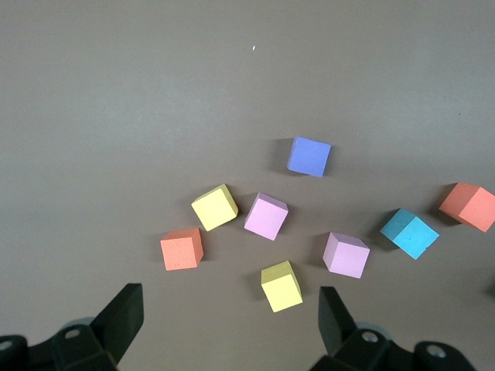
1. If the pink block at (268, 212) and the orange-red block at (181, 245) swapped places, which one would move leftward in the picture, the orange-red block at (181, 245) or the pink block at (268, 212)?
the pink block
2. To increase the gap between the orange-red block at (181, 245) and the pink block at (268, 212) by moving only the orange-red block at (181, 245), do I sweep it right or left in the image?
left
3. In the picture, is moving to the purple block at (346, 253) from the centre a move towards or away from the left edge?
away from
